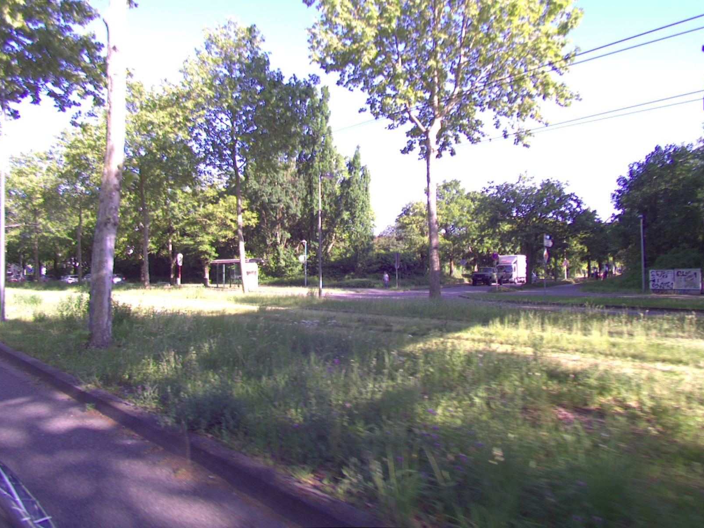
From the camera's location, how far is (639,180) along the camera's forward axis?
113ft

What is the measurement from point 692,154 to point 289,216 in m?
35.7

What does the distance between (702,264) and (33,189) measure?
51859 millimetres

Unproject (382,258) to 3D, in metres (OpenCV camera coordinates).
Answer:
(3.32, -0.55, 47.79)

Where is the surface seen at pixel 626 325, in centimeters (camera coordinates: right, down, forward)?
(641, 141, 1021)

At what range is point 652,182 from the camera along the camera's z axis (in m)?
36.0

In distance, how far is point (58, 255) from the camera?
76621 millimetres

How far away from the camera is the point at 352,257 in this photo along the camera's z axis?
4660cm

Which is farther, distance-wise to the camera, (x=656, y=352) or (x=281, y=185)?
(x=281, y=185)

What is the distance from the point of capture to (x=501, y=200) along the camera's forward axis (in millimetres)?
38010

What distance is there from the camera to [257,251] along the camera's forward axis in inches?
2043

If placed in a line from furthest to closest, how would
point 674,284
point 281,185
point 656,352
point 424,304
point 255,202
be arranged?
point 281,185
point 255,202
point 674,284
point 424,304
point 656,352

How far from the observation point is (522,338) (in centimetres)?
819

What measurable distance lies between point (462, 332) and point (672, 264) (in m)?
28.7

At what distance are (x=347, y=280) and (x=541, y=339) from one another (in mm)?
39461

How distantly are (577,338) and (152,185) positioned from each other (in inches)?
1322

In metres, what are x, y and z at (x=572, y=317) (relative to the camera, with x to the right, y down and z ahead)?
(5.69, 1.35, 11.28)

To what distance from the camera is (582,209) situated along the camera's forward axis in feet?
125

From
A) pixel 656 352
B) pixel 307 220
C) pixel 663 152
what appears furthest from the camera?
pixel 307 220

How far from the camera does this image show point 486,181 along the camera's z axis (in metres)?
38.8

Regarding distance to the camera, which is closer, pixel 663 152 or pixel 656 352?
pixel 656 352

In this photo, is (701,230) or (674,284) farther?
(701,230)

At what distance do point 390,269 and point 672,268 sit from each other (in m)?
25.0
